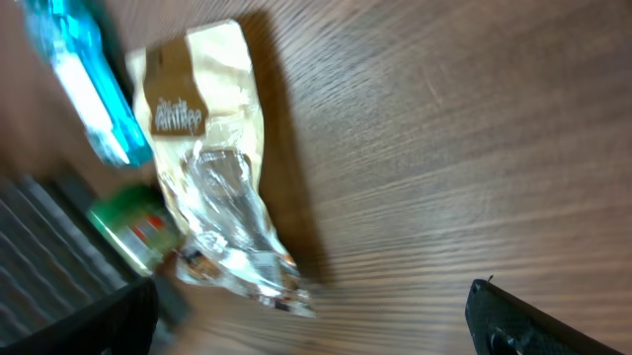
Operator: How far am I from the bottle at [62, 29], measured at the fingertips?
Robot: 28.4 cm
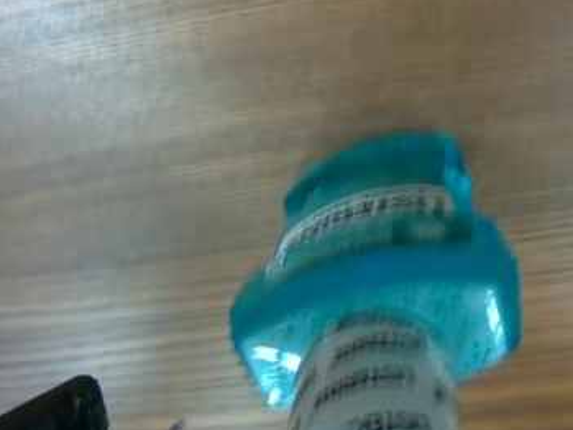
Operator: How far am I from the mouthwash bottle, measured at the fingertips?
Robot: 3.0 cm
